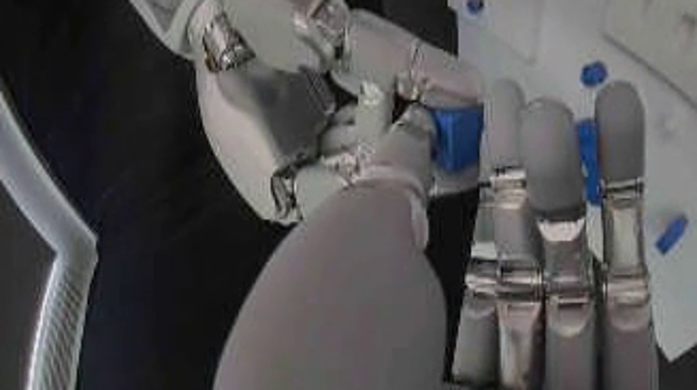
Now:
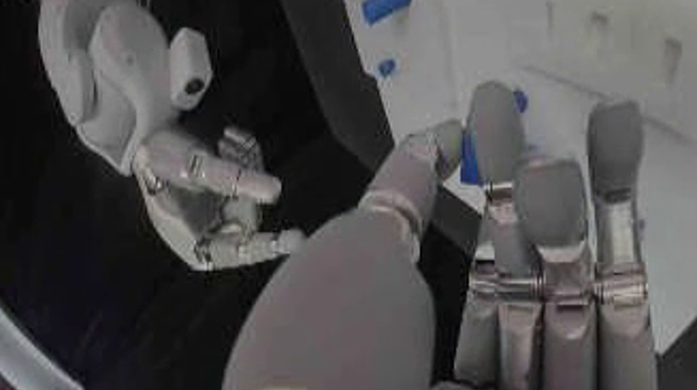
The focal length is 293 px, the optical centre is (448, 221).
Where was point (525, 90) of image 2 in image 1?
[607, 65]
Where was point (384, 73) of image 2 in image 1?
[472, 10]
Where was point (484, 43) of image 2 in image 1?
[578, 10]
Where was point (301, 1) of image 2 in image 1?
out of view
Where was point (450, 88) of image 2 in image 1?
[534, 42]
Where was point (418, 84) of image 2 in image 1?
[503, 30]
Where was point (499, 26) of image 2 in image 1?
out of view
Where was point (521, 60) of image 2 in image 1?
[610, 35]
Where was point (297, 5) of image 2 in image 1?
out of view
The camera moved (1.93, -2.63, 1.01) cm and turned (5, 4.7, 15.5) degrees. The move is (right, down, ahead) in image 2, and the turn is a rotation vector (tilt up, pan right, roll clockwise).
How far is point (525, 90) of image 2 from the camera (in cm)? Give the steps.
Same point in image 1: (607, 65)
Lens distortion: too large to triangulate
Depth by eye ~ 17.6 cm
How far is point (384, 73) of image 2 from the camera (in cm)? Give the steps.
Same point in image 1: (472, 10)
Lens distortion: too large to triangulate
Depth by eye ~ 24.5 cm
